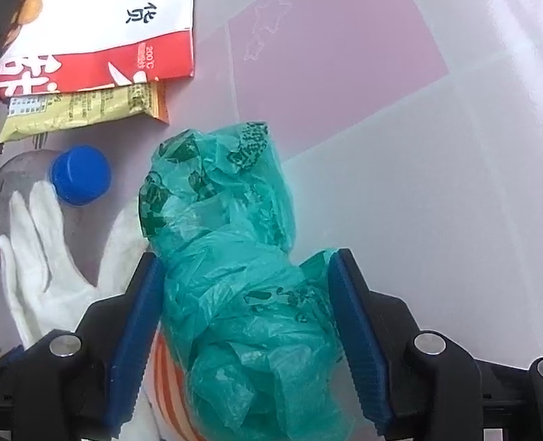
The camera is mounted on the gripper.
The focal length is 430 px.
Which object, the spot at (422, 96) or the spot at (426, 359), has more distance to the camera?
spot at (422, 96)

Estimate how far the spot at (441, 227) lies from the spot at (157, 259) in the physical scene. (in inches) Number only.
3.2

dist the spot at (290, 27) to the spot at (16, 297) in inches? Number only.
6.5

